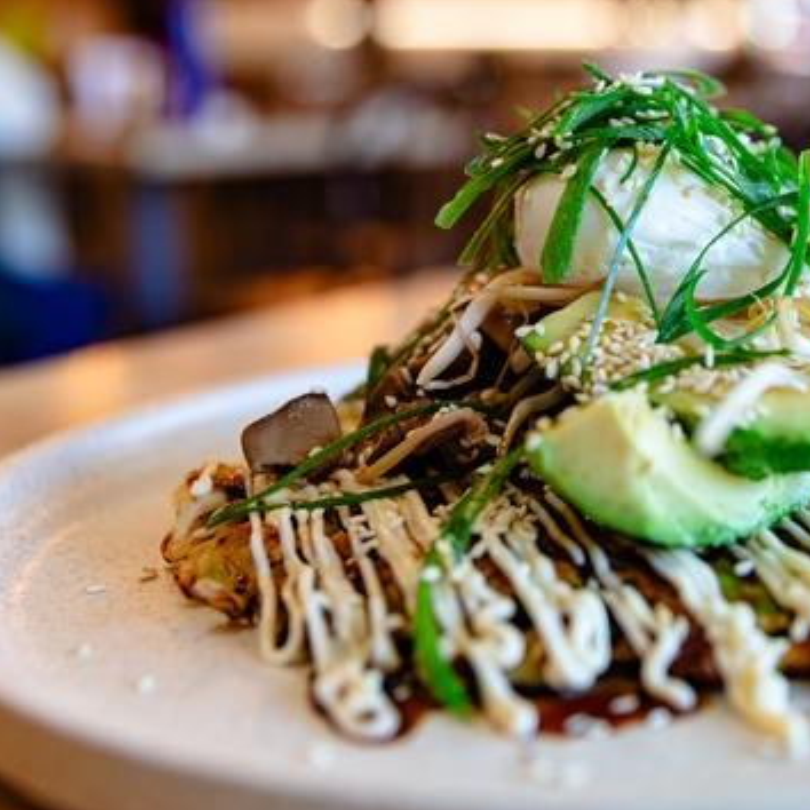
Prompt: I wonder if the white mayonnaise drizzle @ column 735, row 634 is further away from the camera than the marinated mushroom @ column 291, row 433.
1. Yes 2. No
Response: 2

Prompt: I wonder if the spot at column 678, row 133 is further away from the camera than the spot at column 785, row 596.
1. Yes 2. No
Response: 1

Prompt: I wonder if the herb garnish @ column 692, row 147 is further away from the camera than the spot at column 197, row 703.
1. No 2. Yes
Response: 2

